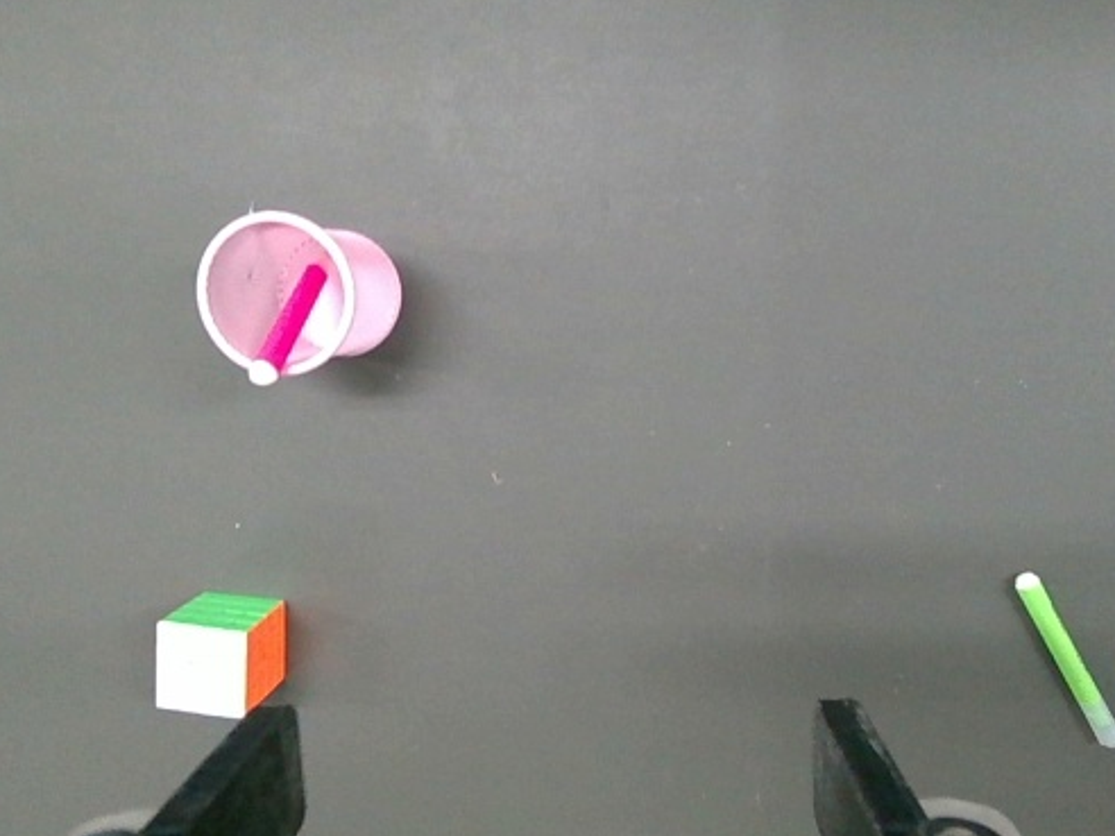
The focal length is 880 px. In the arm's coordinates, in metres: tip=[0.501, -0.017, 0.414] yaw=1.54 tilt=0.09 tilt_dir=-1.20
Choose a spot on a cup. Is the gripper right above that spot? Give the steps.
Cup: pixel (259, 254)
Spot straight below the gripper: (654, 444)
Error right in the image ≈ -0.231 m
Error up in the image ≈ 0.125 m
Image right, in the arm's axes = (cos(yaw), sin(yaw)) = (cos(1.54), sin(1.54)) = (0.031, 1.000)
Image up, in the arm's axes = (-sin(yaw), cos(yaw)) = (-1.000, 0.031)
Move = error right × image right + error up × image up = -0.231 × (0.031, 1.000) + 0.125 × (-1.000, 0.031) = (-0.132, -0.227) m
Target = tip + move = (0.501, -0.017) + (-0.132, -0.227) = (0.369, -0.244) m
Distance to move = √((-0.132)² + (-0.227)²) = 0.263 m
Lined up (within 0.02 m)? 0.263 ≥ 0.02, so no
